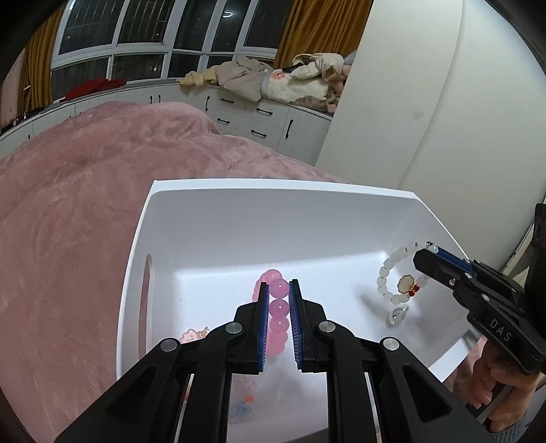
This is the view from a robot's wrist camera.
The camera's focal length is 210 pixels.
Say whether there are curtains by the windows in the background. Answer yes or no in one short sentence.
Yes, there are golden-brown curtains by the windows.
Report the point-to-point distance between the spot at column 357, row 280 and the white bin near column 239, row 217.
16.1 centimetres
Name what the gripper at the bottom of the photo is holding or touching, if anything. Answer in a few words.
A string of pink beads
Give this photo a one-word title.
Bracelets
